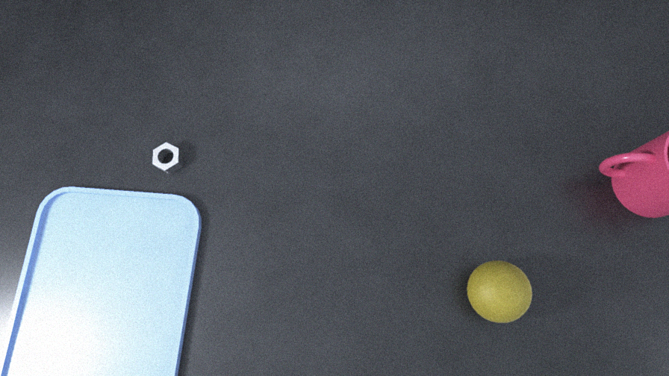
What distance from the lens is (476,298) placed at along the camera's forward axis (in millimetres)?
479

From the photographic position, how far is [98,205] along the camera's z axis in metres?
0.57

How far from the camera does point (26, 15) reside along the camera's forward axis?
0.64 meters

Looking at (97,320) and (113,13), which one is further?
(113,13)

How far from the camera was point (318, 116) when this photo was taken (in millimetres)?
590

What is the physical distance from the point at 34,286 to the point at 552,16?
29.53 inches

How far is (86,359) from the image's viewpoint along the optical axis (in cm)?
52.0

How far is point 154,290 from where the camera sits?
1.763ft

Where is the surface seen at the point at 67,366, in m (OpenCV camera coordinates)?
(-0.307, 0.205, 0.519)

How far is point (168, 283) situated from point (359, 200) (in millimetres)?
251

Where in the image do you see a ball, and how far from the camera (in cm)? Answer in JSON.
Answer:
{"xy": [499, 292], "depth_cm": 46.4}

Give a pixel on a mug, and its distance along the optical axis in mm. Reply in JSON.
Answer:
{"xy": [642, 177], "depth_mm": 498}

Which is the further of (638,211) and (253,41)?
(253,41)

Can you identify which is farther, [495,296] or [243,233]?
[243,233]

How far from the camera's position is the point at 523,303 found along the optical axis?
0.47 meters

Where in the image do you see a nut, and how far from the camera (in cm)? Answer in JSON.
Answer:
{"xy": [163, 153], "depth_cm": 57.5}

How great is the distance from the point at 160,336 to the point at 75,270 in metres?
0.14

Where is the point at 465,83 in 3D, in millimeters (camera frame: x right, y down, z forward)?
(173, -137, 595)

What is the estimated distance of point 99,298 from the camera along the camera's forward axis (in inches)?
21.15

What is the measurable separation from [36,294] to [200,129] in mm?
277
